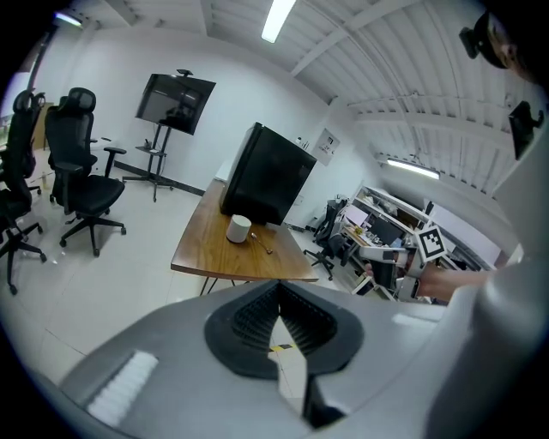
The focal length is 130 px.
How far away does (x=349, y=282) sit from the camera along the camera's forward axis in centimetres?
203.3

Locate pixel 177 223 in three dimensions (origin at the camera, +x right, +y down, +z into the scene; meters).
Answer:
(-1.208, 0.055, 1.372)

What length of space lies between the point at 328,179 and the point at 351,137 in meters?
1.101

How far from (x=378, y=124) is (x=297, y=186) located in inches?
113.59

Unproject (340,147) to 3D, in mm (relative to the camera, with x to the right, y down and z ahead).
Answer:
(1347, -1487, 2352)

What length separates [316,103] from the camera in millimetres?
1887

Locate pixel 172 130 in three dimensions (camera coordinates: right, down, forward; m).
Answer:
(-1.632, -1.394, 1.486)

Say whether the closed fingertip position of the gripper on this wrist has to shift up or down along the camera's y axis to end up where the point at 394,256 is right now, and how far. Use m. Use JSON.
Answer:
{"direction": "down", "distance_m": 0.026}

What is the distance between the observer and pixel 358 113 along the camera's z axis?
2036mm

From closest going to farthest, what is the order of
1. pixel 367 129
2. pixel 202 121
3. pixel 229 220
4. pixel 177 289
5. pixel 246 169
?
pixel 246 169
pixel 229 220
pixel 177 289
pixel 202 121
pixel 367 129

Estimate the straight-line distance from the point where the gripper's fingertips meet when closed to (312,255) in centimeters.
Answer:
227.2

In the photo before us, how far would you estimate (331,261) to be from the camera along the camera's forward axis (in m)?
2.405

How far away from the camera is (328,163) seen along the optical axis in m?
2.414

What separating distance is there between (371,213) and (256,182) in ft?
12.870

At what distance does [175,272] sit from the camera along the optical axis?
0.894m

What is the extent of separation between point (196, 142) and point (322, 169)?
231.5 cm

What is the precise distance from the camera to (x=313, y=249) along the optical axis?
2.498 metres

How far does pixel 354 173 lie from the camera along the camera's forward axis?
112.02 inches

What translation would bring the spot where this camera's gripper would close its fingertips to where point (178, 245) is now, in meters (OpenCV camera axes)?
(-0.327, 0.034, 0.253)

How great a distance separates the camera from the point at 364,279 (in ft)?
6.395

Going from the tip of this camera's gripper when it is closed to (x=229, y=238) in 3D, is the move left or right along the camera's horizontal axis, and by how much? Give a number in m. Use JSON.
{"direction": "left", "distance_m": 0.201}

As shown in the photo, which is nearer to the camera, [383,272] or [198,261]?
[383,272]

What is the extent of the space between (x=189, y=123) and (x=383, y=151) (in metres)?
4.268

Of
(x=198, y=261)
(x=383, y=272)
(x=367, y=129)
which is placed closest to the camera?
(x=383, y=272)

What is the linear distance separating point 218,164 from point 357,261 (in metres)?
3.674

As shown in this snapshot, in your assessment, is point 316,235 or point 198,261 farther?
point 316,235
